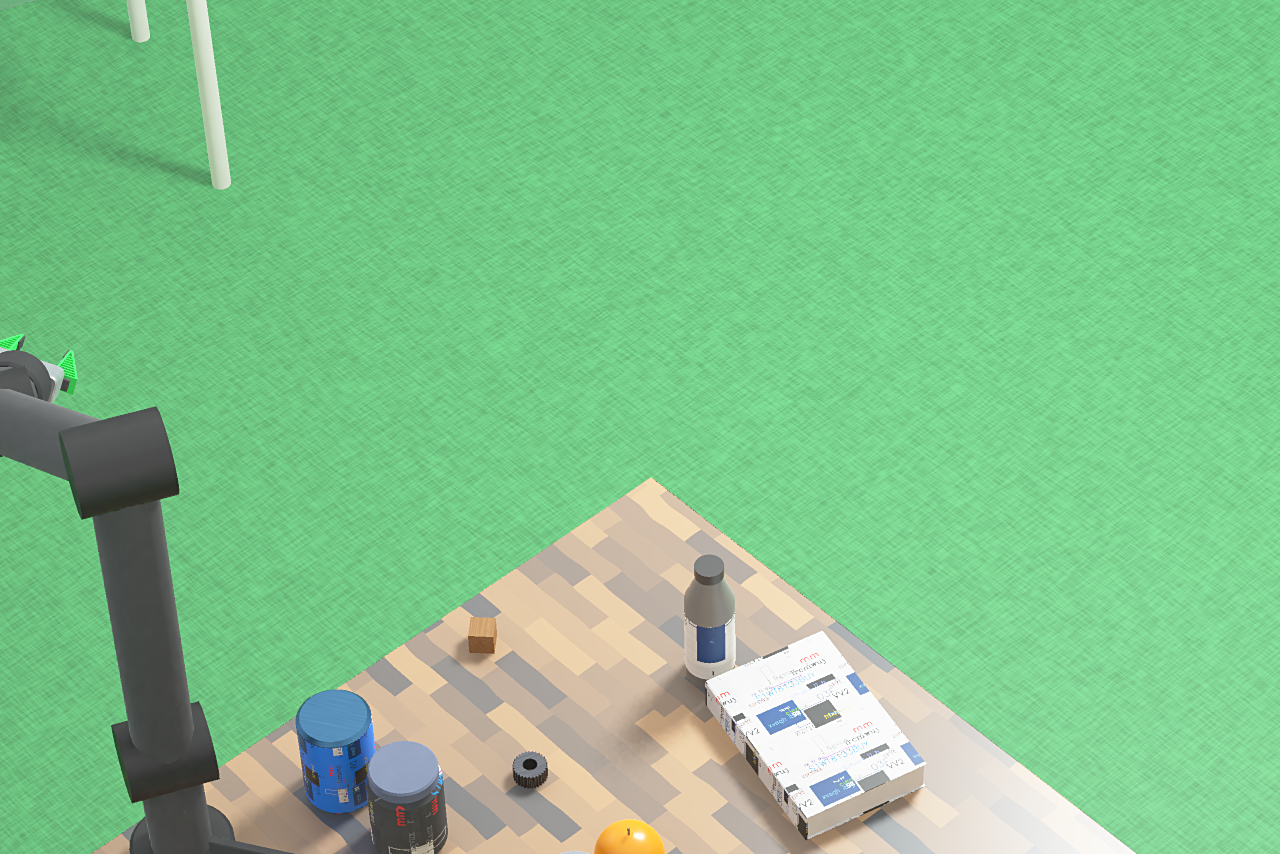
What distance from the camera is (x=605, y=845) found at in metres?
3.354

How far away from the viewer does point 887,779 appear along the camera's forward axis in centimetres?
343.0

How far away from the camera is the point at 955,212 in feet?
16.780

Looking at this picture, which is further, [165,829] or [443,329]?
[443,329]

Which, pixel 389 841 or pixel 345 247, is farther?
pixel 345 247

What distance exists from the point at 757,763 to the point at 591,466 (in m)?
1.339

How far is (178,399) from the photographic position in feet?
15.991

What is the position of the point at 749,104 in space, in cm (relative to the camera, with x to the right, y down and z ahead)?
(16.5, -48.7, 529.6)

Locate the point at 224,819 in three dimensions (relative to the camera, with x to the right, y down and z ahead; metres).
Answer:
(-0.404, 0.382, 3.412)

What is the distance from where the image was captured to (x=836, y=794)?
11.215 feet

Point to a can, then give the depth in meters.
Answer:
(335, 749), 3.383 meters

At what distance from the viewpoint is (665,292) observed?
500.7 cm

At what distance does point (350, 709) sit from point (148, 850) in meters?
0.236

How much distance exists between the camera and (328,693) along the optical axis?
3.424 metres

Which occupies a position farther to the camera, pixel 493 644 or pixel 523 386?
pixel 523 386

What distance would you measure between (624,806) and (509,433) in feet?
4.639

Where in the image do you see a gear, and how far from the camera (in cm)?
(527,774), 346.7 cm

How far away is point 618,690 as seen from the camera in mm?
3564

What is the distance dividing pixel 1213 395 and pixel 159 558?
217.4 centimetres
